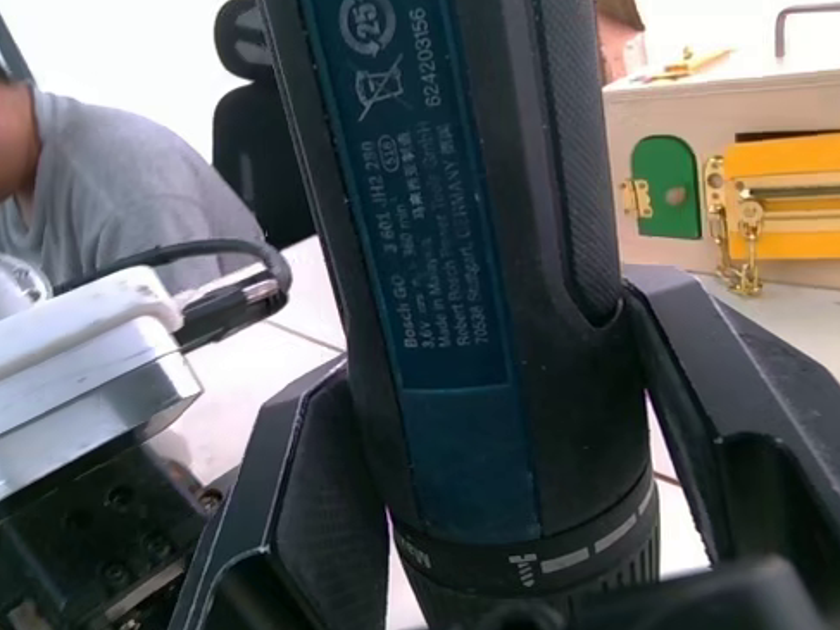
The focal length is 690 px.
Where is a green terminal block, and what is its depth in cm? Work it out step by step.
Location: (663, 163)
Edges: (662, 138), (669, 237)
Size in the image = √((669 - 662)² + (237 - 138)²) = 99 px
Actual size ≈ 6.5 cm
Distance from the camera = focal length · actual size / size in the image = 690 · 6.5 / 99 = 45.3 cm
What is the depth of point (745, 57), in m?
0.434
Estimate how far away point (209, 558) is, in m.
0.065
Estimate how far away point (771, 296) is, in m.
0.417
